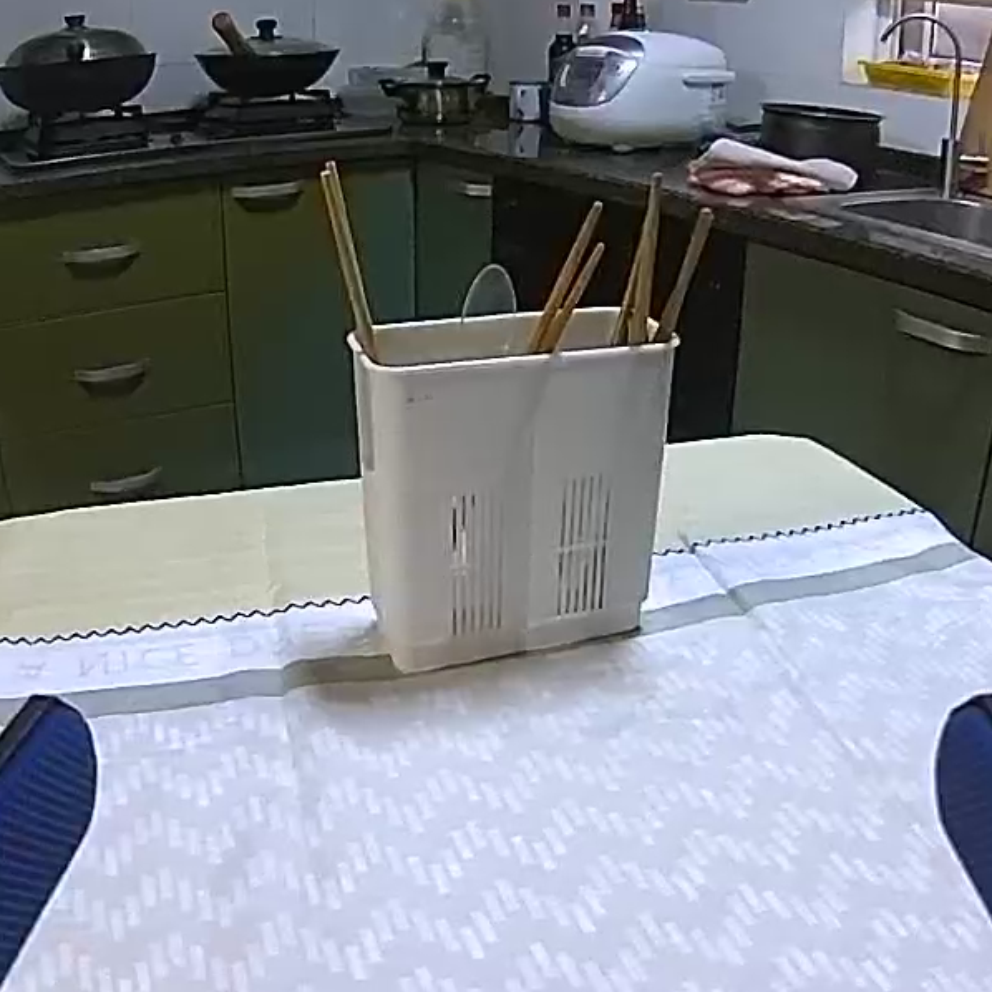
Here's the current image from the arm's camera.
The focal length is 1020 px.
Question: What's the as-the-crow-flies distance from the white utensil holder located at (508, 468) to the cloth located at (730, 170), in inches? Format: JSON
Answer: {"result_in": 40.0}

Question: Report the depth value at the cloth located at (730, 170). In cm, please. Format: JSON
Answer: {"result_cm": 135.4}

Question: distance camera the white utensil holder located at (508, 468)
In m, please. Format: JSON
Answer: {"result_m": 0.456}

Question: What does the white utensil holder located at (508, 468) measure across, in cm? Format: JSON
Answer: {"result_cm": 14.1}

